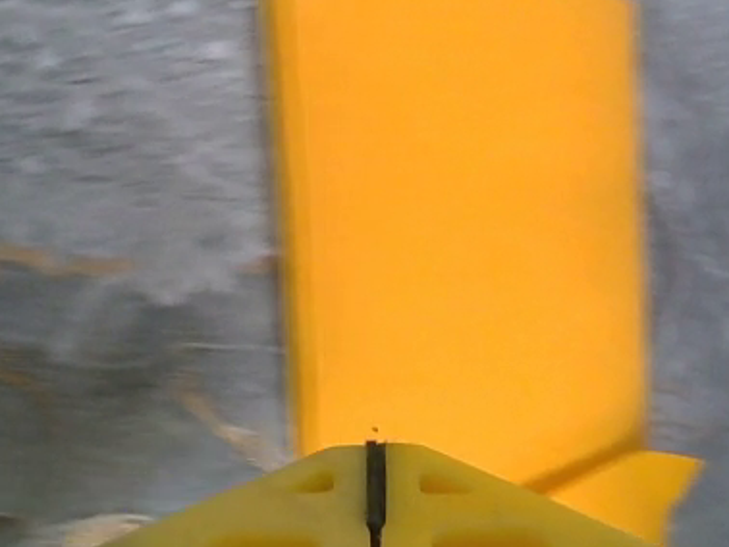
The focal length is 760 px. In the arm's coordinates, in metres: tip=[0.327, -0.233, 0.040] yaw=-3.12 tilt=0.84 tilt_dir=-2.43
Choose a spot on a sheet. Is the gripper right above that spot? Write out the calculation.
Sheet: pixel (461, 205)
Spot straight below the gripper: (256, 444)
Gap right in the picture ≈ 0.043 m
Gap up in the picture ≈ 0.037 m
Picture right, in the arm's axes = (cos(yaw), sin(yaw)) = (cos(-3.12), sin(-3.12)) = (-1.000, -0.022)
Picture up, in the arm's axes = (-sin(yaw), cos(yaw)) = (0.022, -1.000)
Move = gap right × picture right + gap up × picture up = 0.043 × (-1.000, -0.022) + 0.037 × (0.022, -1.000) = (-0.042, -0.038) m
Target = tip + move = (0.327, -0.233) + (-0.042, -0.038) = (0.285, -0.271) m
Length of the move = √((-0.042)² + (-0.038)²) = 0.057 m
Lined up (within 0.02 m)? 0.057 ≥ 0.02, so no
